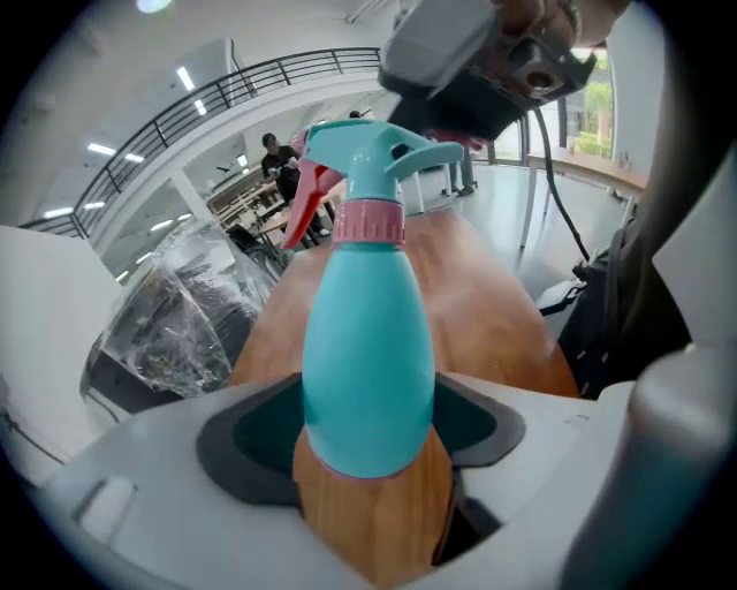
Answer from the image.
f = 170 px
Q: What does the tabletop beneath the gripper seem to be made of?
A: It seems to be made of wood.
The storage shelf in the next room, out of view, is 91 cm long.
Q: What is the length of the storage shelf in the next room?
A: The storage shelf in the next room is 91 cm long.
Q: Estimate the distance between the camera and the bottle at [370, 357].
A: 0.060 meters
Q: Can you see whether pixel [229, 299] or pixel [362, 261] is farther from the camera?
A: Pixel [229, 299]
Q: distance from camera to pixel [297, 270]?
A: 0.532 meters
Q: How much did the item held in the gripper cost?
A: Can't tell from the photo.
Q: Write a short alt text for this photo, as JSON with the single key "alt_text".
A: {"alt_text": "A gripper holds a teal and pink spray bottle above a wooden table in a bright indoor space."}
